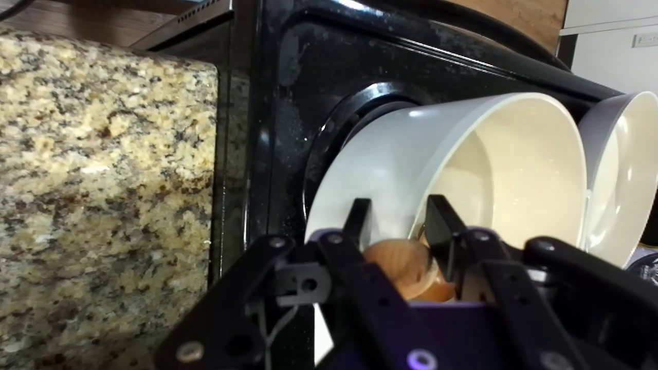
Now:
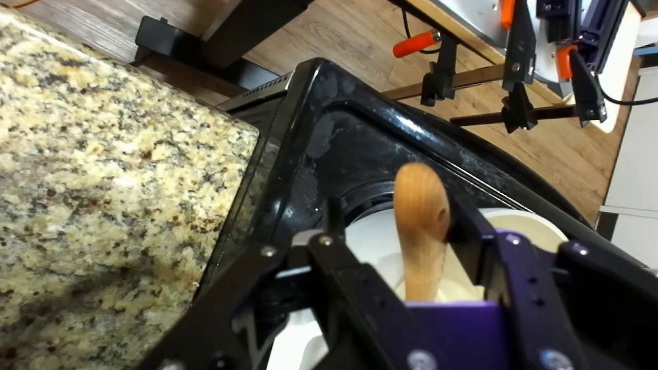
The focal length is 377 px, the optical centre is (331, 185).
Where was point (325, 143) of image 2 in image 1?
[295, 65]
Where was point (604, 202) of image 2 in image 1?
[563, 24]
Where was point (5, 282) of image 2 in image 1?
[20, 303]
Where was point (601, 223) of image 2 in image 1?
[561, 47]
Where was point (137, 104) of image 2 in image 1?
[68, 78]
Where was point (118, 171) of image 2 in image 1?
[82, 160]
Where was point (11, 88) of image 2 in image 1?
out of view
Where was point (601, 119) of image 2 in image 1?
out of view
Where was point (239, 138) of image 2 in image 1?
[197, 82]
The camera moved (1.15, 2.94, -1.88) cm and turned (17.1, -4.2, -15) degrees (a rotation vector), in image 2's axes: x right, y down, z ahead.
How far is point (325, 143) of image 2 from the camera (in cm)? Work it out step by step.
Same point in image 1: (295, 65)
Lens distortion: small
Without the rotation = (295, 65) rotated by (-17.1, 4.2, 15) degrees = (340, 179)
Disparity in y = 179 - 143 = 36 px
Pixels from centre = 179 - 185 = -6 px
Depth = (focal length · move down - pixels from centre · move ahead) / disparity = (377 · 2.94 - (-6) · (-1.88)) / 36 = (1108.38 - 11.28) / 36 = 1097.1 / 36 = 30.5 cm
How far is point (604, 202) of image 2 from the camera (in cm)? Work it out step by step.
Same point in image 1: (563, 24)
Lens distortion: small
Without the rotation = (563, 24) rotated by (-17.1, 4.2, 15) degrees = (608, 206)
Disparity in x = 608 - 604 = 4 px, too small to triangulate
Estimated depth ≈ 227.5 cm
